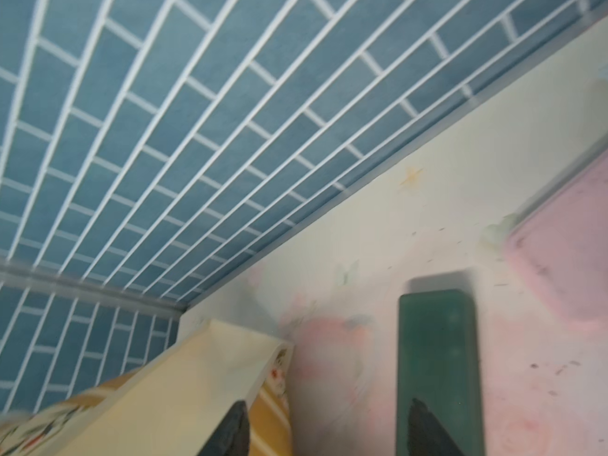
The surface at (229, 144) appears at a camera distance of 43.4 centimetres.
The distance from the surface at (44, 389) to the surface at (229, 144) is 55.6 centimetres.
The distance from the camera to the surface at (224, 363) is 40.1 centimetres.
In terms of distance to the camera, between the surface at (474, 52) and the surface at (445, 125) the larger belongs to the surface at (445, 125).
